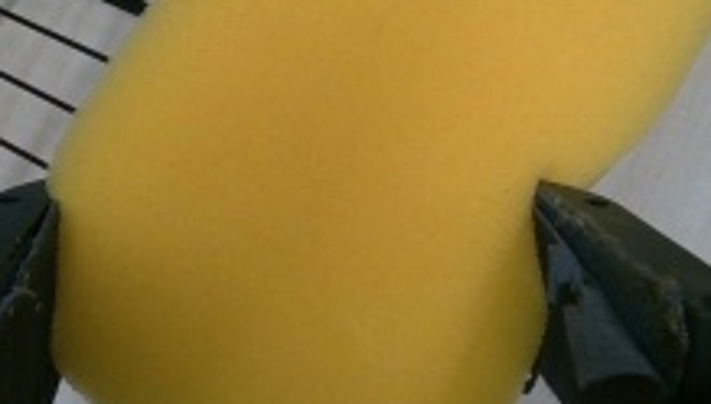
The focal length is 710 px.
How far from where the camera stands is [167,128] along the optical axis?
3.27 inches

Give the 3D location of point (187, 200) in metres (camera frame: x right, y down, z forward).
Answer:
(-0.020, 0.000, 0.083)

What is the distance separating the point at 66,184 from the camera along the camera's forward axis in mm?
85

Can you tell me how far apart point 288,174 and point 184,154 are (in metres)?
0.013

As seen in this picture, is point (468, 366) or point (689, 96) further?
point (689, 96)

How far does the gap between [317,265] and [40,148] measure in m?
0.172

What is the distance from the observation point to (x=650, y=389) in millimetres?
72

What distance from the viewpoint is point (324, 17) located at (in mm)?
84

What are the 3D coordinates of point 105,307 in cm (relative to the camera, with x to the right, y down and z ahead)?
(-3.1, 1.3, 8.5)

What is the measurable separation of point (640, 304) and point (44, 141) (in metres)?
0.200

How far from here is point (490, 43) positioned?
8.6 cm

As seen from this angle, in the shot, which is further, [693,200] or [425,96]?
[693,200]

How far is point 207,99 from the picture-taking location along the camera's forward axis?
83 millimetres

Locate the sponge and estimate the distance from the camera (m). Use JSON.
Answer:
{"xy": [393, 177], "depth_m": 0.084}

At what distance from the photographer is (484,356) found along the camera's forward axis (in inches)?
3.43

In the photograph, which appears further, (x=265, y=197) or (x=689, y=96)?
(x=689, y=96)

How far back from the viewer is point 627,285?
7.6cm
